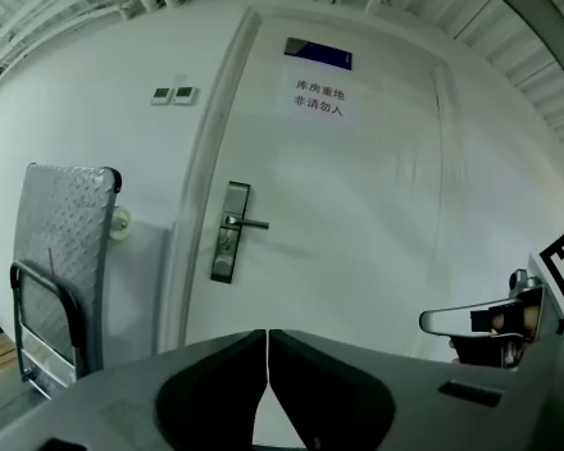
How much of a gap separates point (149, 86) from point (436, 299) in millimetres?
1496

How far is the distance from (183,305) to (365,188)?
74.5 cm

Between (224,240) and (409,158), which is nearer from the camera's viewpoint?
(224,240)

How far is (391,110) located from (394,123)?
59 mm

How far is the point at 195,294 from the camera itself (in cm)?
58.4

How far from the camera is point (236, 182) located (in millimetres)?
609

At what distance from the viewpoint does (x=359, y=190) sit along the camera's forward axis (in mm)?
645

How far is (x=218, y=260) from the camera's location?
589mm

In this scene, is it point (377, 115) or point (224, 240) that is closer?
point (224, 240)

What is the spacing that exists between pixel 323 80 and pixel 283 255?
0.679 m

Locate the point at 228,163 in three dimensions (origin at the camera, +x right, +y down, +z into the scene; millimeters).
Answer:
(-173, -208, 611)

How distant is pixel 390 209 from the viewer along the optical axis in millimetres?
652

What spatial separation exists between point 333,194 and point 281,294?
0.371 meters

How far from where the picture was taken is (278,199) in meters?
0.620

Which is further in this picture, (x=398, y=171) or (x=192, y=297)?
(x=398, y=171)

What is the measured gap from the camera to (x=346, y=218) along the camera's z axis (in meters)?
0.637

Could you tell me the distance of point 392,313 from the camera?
63.8 centimetres

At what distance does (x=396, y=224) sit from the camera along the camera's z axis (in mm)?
652

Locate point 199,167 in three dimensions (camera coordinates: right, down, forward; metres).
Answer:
(-0.277, -0.201, 0.607)

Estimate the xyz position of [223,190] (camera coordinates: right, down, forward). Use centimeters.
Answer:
(-18.7, -11.6, 60.5)

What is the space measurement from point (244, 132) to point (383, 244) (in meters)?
0.615
